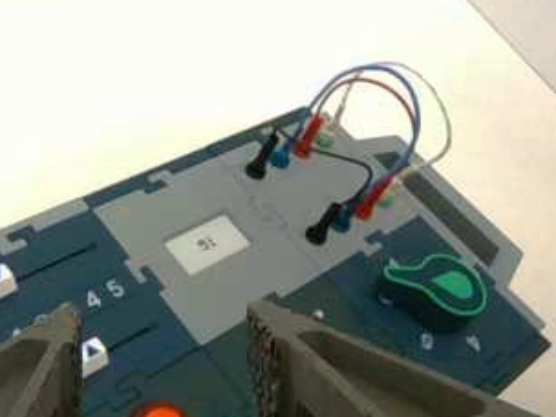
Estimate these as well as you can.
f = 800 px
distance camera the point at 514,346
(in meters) 0.51
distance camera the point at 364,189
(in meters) 0.51
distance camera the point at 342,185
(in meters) 0.54
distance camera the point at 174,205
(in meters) 0.47
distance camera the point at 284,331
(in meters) 0.12
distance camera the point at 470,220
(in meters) 0.57
